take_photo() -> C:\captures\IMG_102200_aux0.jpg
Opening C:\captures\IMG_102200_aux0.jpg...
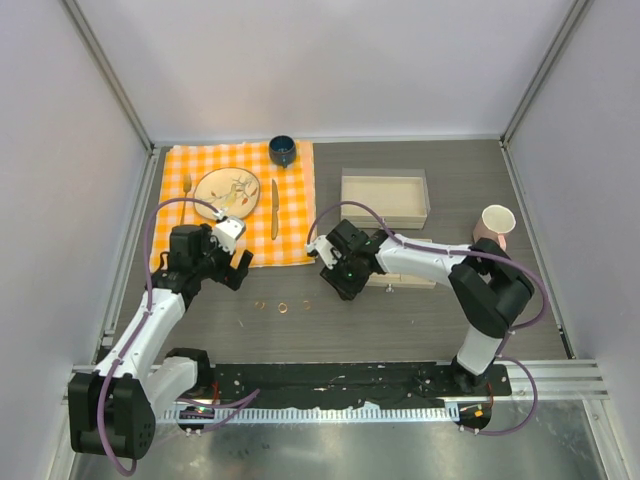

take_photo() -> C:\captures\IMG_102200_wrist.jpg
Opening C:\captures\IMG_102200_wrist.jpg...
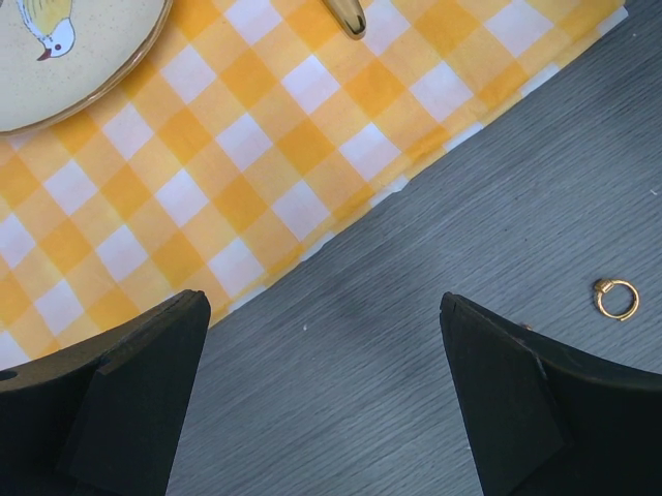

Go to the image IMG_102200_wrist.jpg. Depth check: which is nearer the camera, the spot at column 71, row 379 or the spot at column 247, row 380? the spot at column 71, row 379
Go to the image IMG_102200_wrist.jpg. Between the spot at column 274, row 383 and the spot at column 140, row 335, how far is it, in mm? 150 mm
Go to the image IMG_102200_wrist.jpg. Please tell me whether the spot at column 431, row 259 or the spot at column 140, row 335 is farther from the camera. the spot at column 431, row 259
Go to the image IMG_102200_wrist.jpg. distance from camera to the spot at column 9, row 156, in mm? 247 mm
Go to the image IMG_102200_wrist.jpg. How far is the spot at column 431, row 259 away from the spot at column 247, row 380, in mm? 128 mm
